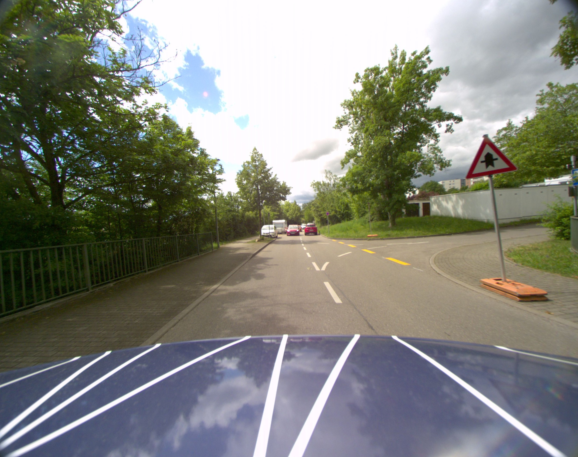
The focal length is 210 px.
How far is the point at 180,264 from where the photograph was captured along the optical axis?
898cm

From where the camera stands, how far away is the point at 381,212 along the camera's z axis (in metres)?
25.2

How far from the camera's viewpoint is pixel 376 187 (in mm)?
20680

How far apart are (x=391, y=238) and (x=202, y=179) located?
47.5 ft

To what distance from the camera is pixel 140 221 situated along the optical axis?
813cm

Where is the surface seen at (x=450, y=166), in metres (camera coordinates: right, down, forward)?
(12.11, -4.69, 16.17)

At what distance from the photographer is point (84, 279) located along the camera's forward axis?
4754mm

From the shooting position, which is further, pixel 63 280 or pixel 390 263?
pixel 390 263

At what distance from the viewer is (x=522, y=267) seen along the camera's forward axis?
19.2 ft

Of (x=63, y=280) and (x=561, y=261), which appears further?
(x=561, y=261)

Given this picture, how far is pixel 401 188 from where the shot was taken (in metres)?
19.4

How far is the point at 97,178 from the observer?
6.90 metres

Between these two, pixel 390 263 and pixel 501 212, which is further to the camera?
pixel 501 212

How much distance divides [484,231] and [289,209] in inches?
2509

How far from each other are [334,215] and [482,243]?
95.4 ft

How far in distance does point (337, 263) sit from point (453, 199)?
1953cm

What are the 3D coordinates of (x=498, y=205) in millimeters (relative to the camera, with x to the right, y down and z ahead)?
(17240, -1865, 17730)

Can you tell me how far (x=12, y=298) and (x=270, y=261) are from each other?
288 inches

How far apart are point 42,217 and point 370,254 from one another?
10.9 metres

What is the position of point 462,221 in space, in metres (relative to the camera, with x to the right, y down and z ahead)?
(15.36, -0.66, 19.02)

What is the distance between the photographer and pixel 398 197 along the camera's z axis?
60.4 ft

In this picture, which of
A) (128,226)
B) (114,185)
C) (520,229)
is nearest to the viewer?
(114,185)

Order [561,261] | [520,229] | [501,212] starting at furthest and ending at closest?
[501,212], [520,229], [561,261]
